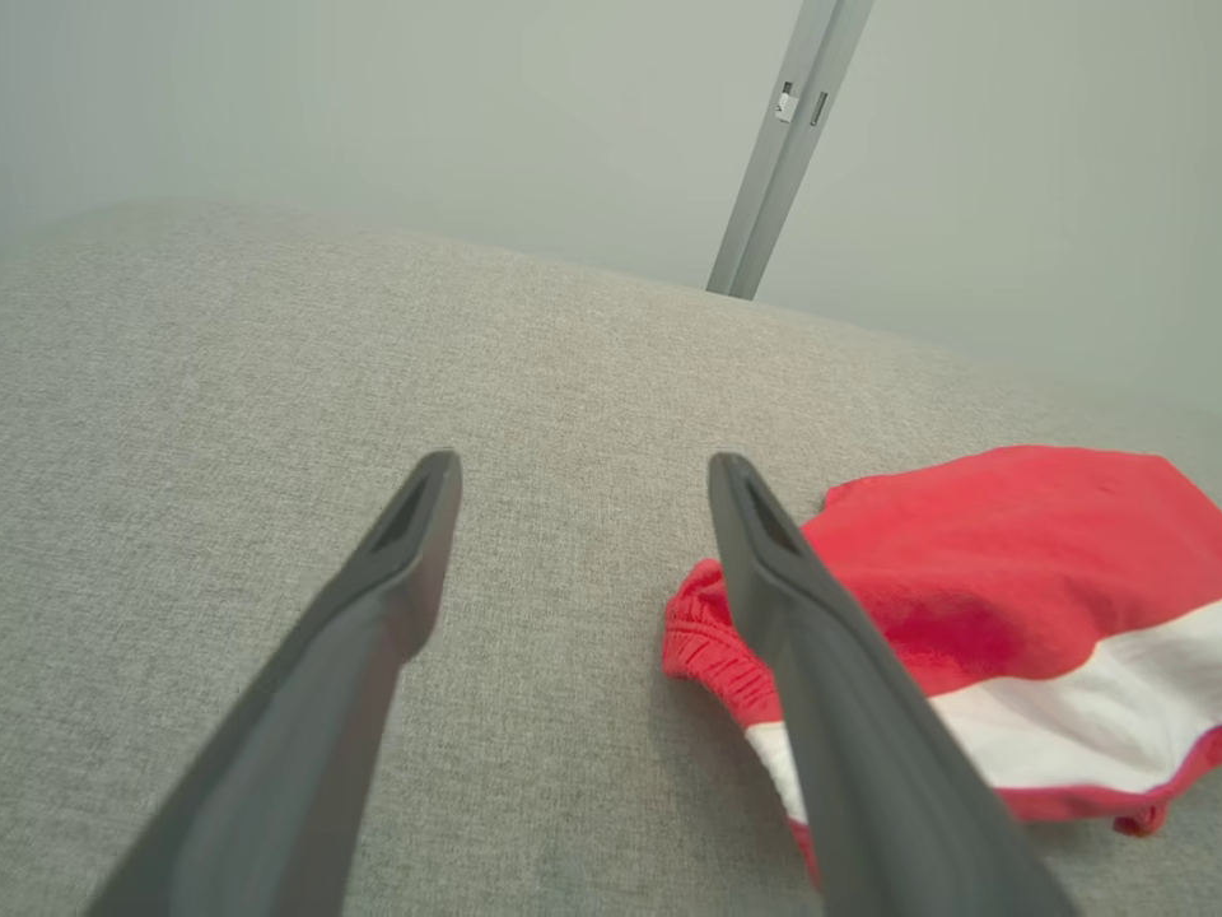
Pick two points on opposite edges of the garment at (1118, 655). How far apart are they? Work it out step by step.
Real size ≈ 12.2 cm
Endpoints: (970, 457), (1205, 771)
Size in pixels = √((1205 - 970)² + (771 - 457)²) = 392 px
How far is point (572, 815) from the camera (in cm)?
16.7
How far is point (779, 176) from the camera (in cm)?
72.3
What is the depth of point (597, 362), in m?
0.335
